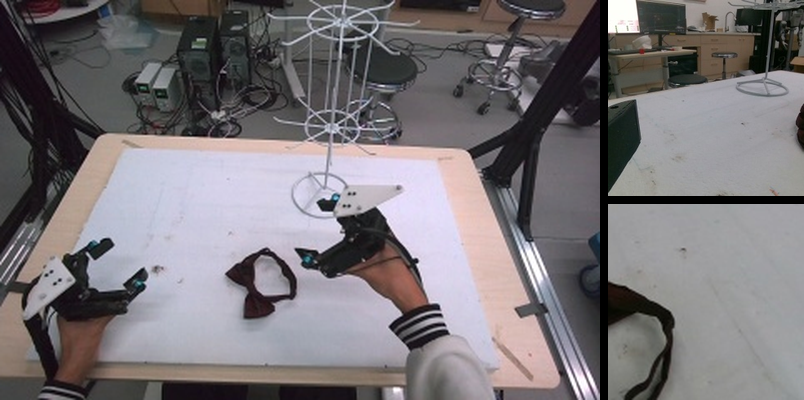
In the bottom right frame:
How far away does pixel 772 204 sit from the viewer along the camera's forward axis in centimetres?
41.1

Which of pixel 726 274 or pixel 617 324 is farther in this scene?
pixel 726 274

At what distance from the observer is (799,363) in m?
0.293

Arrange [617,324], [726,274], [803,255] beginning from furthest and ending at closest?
[803,255]
[726,274]
[617,324]

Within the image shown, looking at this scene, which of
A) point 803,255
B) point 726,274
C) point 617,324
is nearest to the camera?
point 617,324

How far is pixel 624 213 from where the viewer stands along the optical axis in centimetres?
36.1

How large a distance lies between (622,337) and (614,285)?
40mm

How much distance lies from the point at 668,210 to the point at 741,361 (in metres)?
0.178

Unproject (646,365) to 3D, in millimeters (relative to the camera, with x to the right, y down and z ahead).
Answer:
(-43, 44, 266)

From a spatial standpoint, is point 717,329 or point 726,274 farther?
point 726,274

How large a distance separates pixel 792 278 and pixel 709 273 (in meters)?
0.076

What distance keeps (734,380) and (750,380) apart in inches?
0.44

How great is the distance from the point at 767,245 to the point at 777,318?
0.281 feet

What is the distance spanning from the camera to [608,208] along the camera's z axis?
0.362 metres

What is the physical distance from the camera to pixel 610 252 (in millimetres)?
326

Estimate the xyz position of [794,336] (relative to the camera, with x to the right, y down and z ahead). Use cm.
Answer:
(6.8, 2.6, 30.7)

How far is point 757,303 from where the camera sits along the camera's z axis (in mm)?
320

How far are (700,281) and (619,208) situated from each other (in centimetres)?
12.1

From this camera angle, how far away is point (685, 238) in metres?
0.353

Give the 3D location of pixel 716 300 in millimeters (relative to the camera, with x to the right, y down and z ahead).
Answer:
(8, -2, 315)

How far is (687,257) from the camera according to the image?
339mm

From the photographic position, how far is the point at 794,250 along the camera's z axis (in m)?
0.369
